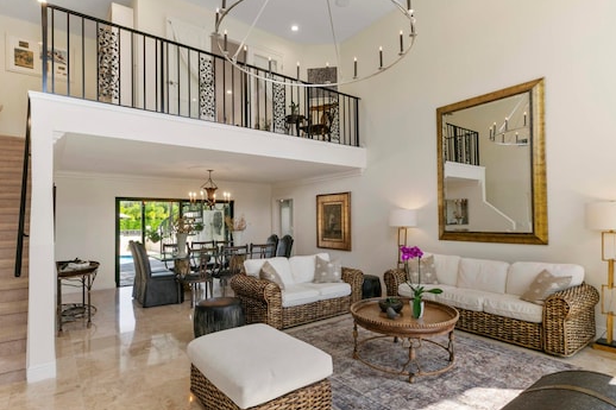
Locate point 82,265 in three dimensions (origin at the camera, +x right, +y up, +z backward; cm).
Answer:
(-308, -83, -468)

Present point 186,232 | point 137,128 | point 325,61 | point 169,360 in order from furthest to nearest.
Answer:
1. point 325,61
2. point 186,232
3. point 137,128
4. point 169,360

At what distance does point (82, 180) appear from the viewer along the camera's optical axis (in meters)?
7.03

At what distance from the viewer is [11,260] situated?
3771 millimetres

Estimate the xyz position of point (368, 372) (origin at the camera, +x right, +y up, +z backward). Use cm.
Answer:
(55, -154, -307)

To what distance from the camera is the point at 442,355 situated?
134 inches

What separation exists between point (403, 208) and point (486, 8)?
3225mm

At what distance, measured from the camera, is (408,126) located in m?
5.99

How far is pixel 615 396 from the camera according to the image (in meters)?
1.24

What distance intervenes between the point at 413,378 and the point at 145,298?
14.5 ft

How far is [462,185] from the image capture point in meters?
5.22

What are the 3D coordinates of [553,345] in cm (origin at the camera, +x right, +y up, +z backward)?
(248, -142, -336)

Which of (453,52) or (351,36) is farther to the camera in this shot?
(351,36)

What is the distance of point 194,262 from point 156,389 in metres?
3.58

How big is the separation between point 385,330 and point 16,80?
8.70 meters

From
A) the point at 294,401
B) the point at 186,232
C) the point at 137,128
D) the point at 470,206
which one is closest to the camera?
the point at 294,401

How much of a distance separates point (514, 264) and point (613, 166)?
1516mm

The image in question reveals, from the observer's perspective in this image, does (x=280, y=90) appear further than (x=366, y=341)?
Yes

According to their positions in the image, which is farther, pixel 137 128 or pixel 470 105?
pixel 470 105

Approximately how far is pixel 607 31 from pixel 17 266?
6.80m

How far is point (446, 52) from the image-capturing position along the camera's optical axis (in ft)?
18.0

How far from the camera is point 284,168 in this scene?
6.63 metres

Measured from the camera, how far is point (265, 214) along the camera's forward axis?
9605 millimetres
